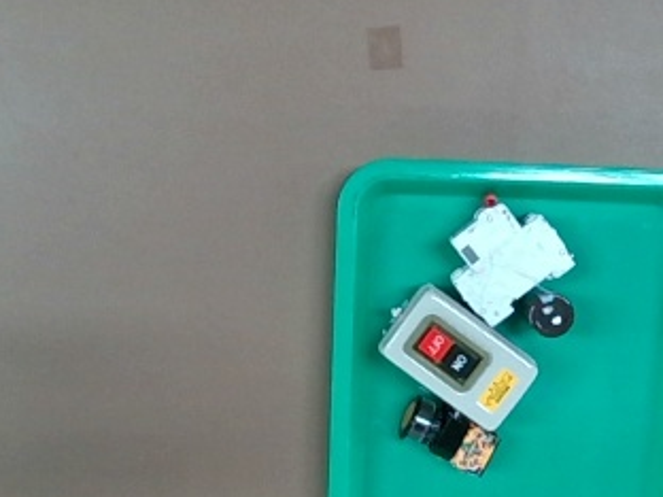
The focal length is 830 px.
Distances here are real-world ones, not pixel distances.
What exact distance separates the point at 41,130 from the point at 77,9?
0.295 ft

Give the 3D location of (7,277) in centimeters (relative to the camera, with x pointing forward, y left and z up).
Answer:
(61.6, 23.9, -2.2)

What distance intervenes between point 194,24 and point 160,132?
8.0 centimetres

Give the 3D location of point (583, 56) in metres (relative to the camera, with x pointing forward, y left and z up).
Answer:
(0.587, -0.180, 0.137)

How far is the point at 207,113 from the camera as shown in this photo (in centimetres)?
60.2

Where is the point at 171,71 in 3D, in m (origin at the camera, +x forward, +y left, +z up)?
(0.601, 0.114, 0.126)

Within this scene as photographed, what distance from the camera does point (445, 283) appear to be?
1.958 ft

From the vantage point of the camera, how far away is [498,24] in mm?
589

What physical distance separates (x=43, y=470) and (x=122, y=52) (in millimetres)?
318

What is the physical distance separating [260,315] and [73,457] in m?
0.18

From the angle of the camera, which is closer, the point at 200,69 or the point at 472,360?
the point at 472,360

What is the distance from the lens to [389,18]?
0.59 meters

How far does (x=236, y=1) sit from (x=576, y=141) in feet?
0.86

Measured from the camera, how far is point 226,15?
1.959 ft

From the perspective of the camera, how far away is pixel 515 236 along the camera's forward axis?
1.858 ft

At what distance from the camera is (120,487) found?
62.3 centimetres

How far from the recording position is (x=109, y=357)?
61.7 cm

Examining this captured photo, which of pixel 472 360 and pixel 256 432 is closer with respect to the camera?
pixel 472 360

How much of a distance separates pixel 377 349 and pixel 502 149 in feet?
0.56

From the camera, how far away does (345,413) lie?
0.58 meters
